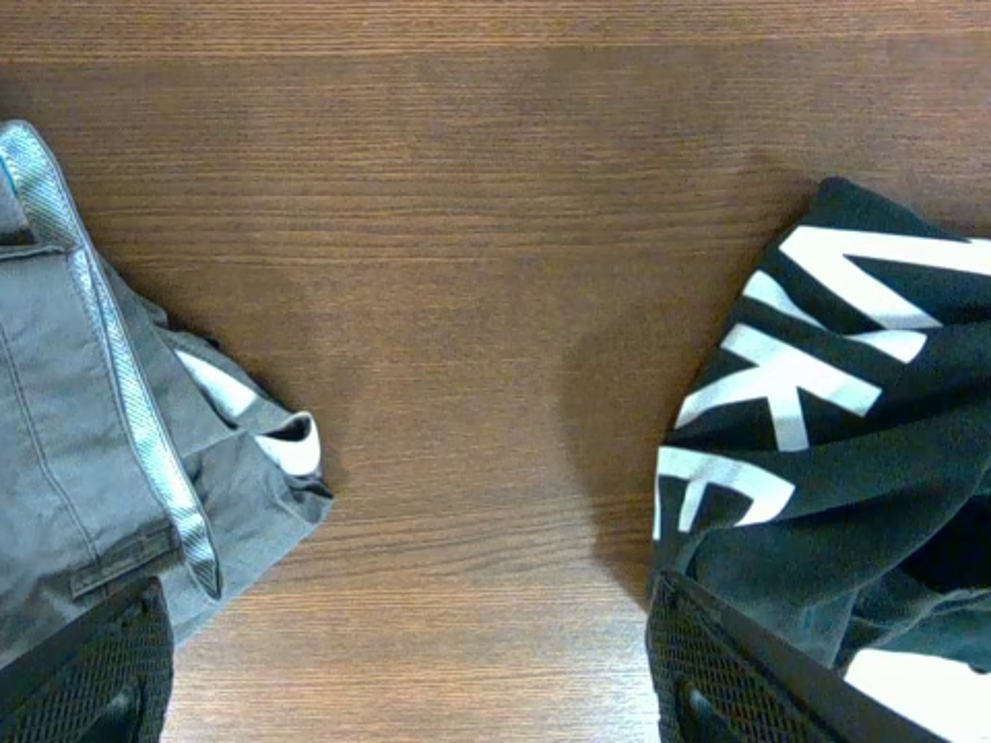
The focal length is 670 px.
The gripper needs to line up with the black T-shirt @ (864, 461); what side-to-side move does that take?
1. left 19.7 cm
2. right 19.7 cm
2. right 19.7 cm

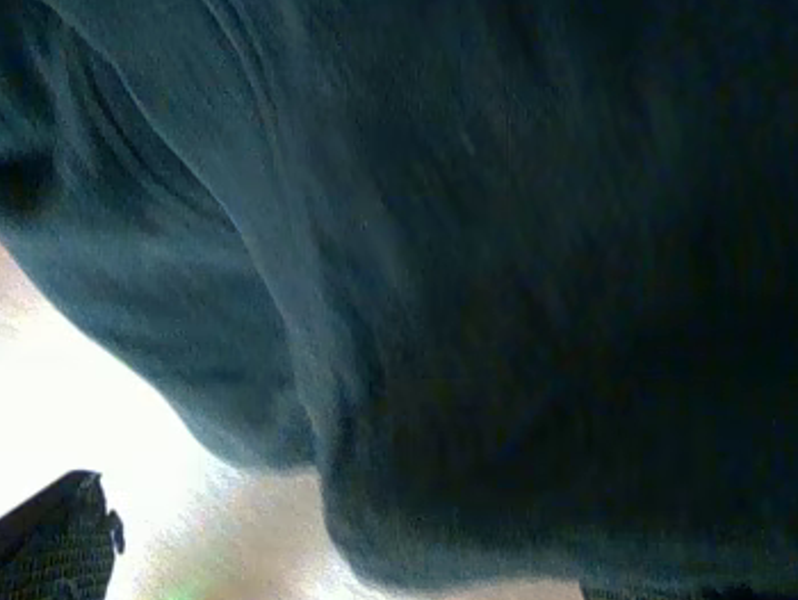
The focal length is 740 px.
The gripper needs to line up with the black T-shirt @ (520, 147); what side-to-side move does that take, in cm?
right 2.0 cm

